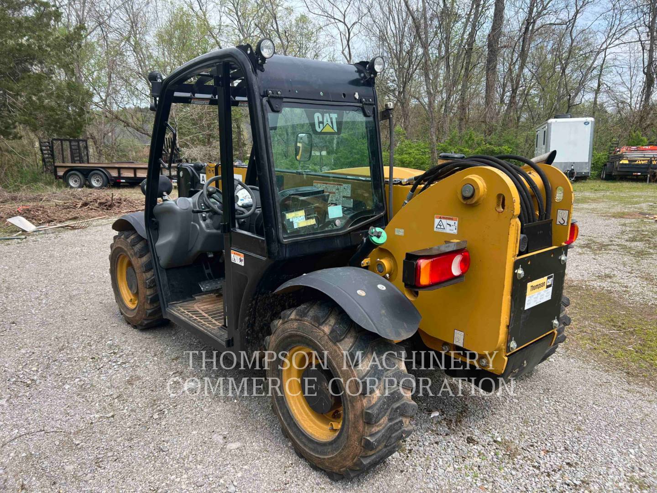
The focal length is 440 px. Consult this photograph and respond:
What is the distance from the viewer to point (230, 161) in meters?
2.69

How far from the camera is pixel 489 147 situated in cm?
1694

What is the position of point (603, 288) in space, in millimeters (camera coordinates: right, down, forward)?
(3473, 527, 5570)

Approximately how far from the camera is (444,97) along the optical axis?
63.2 ft

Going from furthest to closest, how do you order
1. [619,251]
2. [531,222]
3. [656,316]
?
[619,251] → [656,316] → [531,222]

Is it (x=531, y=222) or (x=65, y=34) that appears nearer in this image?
(x=531, y=222)

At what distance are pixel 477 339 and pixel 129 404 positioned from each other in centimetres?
239

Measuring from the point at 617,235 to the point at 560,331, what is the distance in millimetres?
7284

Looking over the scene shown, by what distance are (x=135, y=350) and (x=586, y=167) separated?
1890 cm

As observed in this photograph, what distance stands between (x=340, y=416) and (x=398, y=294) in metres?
0.79

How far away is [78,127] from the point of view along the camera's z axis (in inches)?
731

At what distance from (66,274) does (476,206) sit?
6284 mm

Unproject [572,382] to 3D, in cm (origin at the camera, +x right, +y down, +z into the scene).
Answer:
(185, 103, 334)

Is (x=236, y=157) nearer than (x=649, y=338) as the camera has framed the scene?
Yes

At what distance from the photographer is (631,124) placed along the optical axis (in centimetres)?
2334

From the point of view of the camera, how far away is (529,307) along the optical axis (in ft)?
7.49

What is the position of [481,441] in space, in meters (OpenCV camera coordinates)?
(0.92, 1.18, 2.66)

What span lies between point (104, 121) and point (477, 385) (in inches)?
892

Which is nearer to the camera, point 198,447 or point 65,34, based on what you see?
point 198,447

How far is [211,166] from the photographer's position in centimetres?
491

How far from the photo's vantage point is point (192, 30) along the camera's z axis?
67.0 ft

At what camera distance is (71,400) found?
315 cm

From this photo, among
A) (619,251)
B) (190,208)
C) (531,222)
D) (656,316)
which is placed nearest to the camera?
(531,222)
